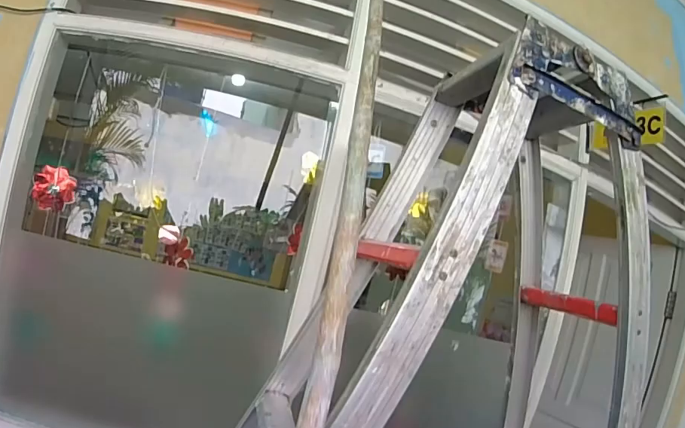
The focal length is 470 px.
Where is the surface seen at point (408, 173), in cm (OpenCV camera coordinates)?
(11.3, -6.9, 77.7)

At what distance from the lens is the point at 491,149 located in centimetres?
48.8

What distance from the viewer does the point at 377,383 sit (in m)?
0.44

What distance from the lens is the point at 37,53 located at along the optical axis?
3.016ft

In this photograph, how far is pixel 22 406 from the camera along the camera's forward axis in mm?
912

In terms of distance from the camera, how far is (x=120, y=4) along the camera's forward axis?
1089 millimetres

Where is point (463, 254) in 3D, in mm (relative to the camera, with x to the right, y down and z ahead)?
(127, 39, 470)

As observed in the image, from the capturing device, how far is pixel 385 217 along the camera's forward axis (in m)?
0.77

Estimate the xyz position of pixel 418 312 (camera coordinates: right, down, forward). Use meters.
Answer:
(0.078, 0.095, 0.452)

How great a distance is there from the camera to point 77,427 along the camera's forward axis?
0.96 metres

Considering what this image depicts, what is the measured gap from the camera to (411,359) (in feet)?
1.47

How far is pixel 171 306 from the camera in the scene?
1.17 metres
